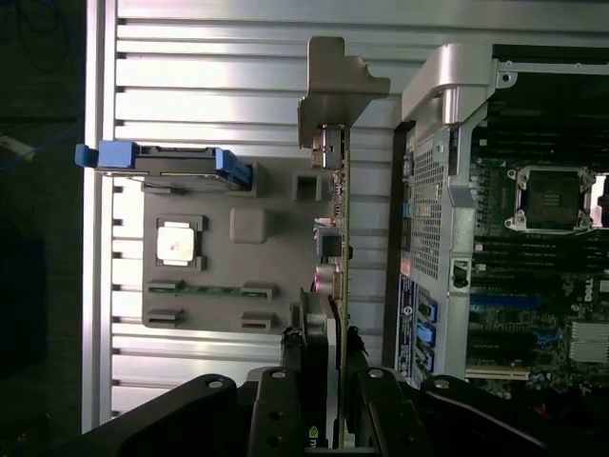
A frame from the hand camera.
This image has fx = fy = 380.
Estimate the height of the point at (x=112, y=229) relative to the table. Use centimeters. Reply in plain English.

It's 0.0 cm up.

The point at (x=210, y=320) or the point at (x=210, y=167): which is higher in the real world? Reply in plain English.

It's the point at (x=210, y=167).

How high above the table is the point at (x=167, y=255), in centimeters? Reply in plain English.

Its height is 2.1 cm.

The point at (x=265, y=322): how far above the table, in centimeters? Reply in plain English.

It's 2.2 cm up.

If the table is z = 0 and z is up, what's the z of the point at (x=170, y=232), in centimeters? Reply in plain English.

It's 2.1 cm up.

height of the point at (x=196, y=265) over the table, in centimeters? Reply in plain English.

It's 1.5 cm up.

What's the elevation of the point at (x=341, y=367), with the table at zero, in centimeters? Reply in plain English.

It's 31.2 cm up.

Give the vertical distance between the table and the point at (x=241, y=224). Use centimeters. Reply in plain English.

Its height is 14.0 cm.

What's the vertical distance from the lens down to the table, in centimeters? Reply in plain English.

It's 43.7 cm up.

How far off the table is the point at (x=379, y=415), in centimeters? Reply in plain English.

It's 35.2 cm up.

